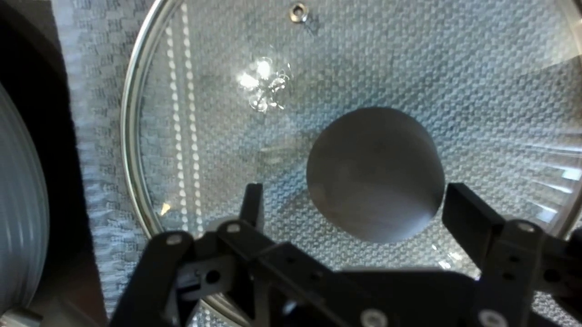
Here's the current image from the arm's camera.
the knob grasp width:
6.1 centimeters
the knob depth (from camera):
14.1 centimeters
